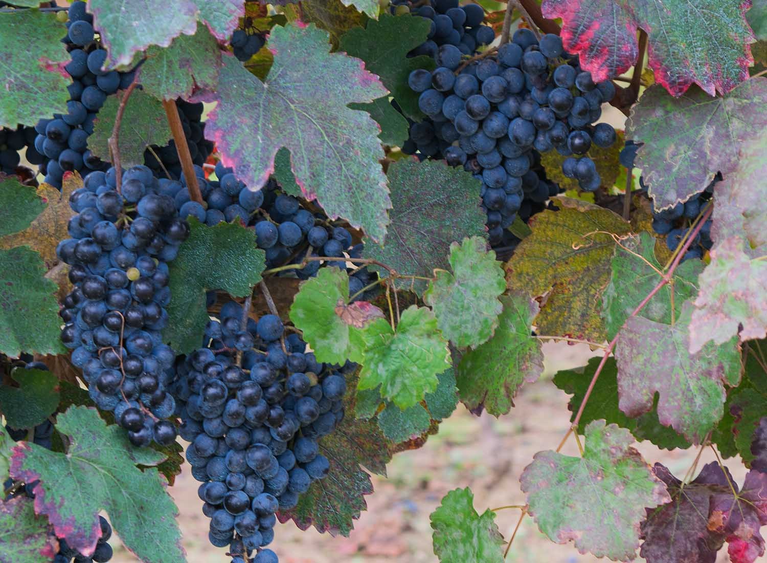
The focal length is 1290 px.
i need the depth for the spot at pixel column 547, row 102
[cm] Leave out the unit.
83.2
Range to the shaded grape bunch at column 122, row 297 (cm)? Leave out the unit.
73.0
Give an estimate of the distance between the shaded grape bunch at column 122, row 297 and the grape stem at column 182, row 150. [cm] Leave out the unit.
10.6
Find the distance between the grape stem at column 182, row 150 and the camera. [cm] Leave out the unit.
78.2
How far away from the viewer does the leaf with red spot at column 307, row 126 sit (cm)? Leave out the unit.
73.9
Compute the depth of the spot at pixel column 211, row 347 in camera coordinates. [cm] Leave out the unit.
78.1
